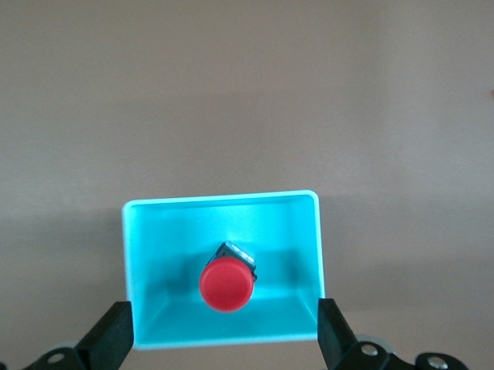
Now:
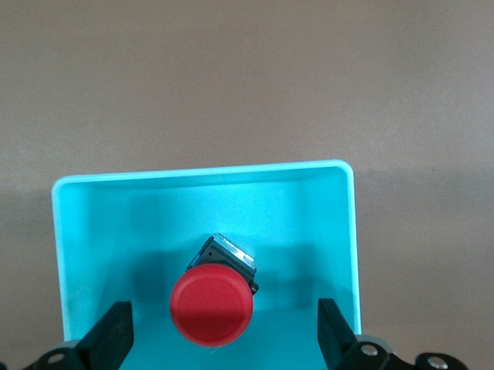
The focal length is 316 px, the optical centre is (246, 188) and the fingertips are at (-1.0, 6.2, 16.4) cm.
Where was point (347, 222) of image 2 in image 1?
[315, 234]
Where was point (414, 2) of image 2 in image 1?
[369, 75]
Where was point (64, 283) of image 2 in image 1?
[129, 272]
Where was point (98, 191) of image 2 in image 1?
[147, 211]
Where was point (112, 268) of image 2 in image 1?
[154, 265]
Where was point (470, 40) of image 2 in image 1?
[409, 102]
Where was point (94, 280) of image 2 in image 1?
[144, 272]
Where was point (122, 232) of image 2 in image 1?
[160, 240]
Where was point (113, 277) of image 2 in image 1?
[154, 271]
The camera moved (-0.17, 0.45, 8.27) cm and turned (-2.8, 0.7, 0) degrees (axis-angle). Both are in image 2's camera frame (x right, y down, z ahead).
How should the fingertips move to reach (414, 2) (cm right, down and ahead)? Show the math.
In image 1: (369, 75)
Lens distortion: small
With the camera's turn undone = (369, 75) rotated by (2.8, -0.7, 0) degrees = (367, 58)
Disparity in y = 58 − 2 = 56 px
Pixels from centre = 58 − 188 = -130 px
Depth = (focal length × move down − pixels from centre × move ahead) / disparity = (316 × 0.45 − (-130) × 8.27) / 56 = (142.2 − (-1075.1)) / 56 = 1217.3 / 56 = 21.7 cm
Right of the camera ≈ 11.7 cm
Down from the camera ≈ -12.9 cm
From the fingertips = (right, down, depth) − fingertips = (11.7, -12.9, 21.7) − (-1.0, 6.2, 16.4) = (12.7, -19.1, 5.3) cm
Between the fingers? no
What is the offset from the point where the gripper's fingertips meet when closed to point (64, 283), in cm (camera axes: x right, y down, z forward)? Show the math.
In image 1: (129, 272)
Lens distortion: small
With the camera's turn undone = (129, 272) rotated by (2.8, -0.7, 0) degrees = (126, 256)
Disparity in x = 126 − 64 = 62 px
Pixels from centre = 126 − 246 = -120 px
Depth = (focal length × move right − pixels from centre × move ahead) / disparity = (316 × (-0.17) − (-120) × 8.27) / 62 = (-53.72 − (-992.4)) / 62 = 938.68 / 62 = 15.1 cm
Right of the camera = (x − centre x) × depth / focal length = (64 − 246) × 15.1 / 316 = -8.7 cm
Down from the camera = (y − centre y) × depth / focal length = (283 − 188) × 15.1 / 316 = 4.5 cm
From the fingertips = (right, down, depth) − fingertips = (-8.7, 4.5, 15.1) − (-1.0, 6.2, 16.4) = (-7.7, -1.7, -1.3) cm
Between the fingers? no
